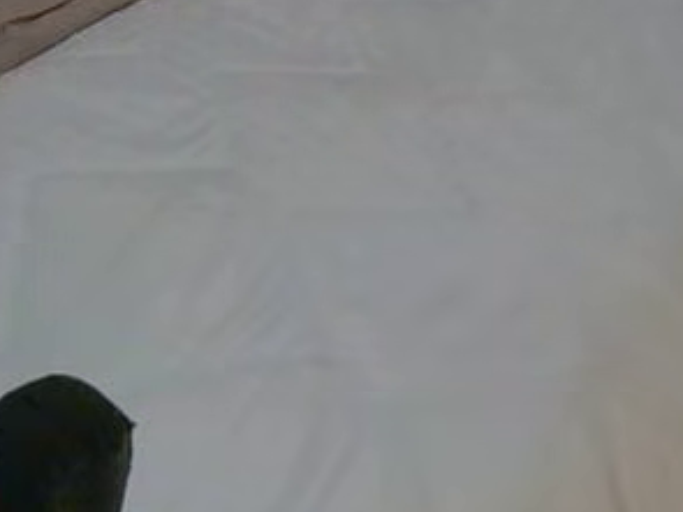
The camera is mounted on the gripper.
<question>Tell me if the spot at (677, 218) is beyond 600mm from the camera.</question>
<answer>No.</answer>
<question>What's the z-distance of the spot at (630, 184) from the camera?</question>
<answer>459mm.</answer>
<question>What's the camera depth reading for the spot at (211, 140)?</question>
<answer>450mm.</answer>
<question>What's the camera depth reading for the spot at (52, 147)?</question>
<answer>433mm.</answer>
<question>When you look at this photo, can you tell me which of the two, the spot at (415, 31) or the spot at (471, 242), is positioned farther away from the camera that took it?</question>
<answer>The spot at (415, 31).</answer>
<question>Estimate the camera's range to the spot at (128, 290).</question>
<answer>363mm.</answer>
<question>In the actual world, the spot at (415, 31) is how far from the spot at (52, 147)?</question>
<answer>230mm.</answer>
